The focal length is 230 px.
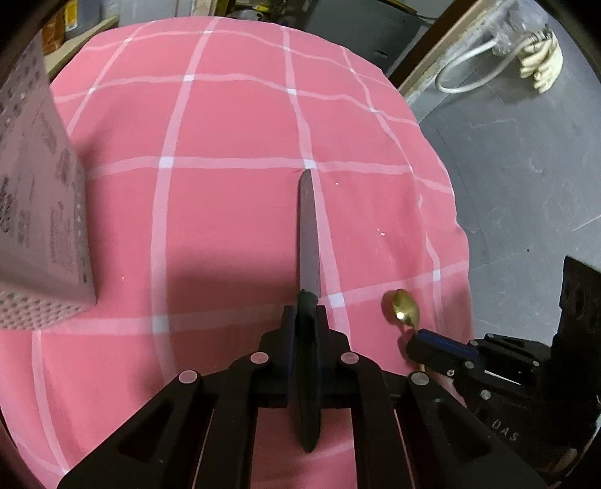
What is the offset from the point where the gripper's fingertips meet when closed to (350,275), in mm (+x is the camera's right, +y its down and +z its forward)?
(32, -20, 19)

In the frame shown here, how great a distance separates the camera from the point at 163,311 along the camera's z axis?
0.334 feet

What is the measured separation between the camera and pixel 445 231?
0.203 m

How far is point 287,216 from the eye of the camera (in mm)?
145

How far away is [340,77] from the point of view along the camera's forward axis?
8.85 inches

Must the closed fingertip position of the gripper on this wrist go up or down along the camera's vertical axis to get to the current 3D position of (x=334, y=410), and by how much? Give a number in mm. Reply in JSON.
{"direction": "down", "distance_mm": 62}

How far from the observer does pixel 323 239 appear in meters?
0.149

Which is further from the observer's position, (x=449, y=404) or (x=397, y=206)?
(x=397, y=206)

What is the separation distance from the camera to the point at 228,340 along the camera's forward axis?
11.0cm

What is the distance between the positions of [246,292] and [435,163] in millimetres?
272

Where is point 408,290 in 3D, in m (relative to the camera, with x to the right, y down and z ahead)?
(0.082, 0.028, 0.163)

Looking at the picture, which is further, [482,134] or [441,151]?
[441,151]

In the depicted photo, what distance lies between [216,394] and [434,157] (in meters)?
0.323

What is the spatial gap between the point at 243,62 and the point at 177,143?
0.126 metres

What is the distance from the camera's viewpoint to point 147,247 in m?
0.107

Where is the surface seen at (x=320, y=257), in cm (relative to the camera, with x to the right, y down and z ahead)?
(1.1, 0.2, 14.5)

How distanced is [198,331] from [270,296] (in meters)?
0.044

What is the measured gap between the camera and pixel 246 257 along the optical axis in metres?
0.127

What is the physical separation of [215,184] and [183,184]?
2.0cm

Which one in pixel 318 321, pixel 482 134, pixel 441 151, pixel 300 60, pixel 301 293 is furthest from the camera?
pixel 441 151

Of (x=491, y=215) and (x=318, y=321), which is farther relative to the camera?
(x=491, y=215)

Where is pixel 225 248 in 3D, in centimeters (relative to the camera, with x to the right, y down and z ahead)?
(-4.3, -0.3, 12.4)

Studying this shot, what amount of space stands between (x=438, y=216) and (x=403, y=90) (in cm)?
70.7

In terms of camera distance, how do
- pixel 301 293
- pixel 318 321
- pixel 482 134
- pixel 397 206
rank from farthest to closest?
pixel 482 134
pixel 397 206
pixel 301 293
pixel 318 321

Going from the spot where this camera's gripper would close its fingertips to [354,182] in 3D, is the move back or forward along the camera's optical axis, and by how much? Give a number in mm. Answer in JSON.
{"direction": "forward", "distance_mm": 43}

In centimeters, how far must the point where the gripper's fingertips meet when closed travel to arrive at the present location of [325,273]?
3.0

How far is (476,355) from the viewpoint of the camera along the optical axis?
0.379 feet
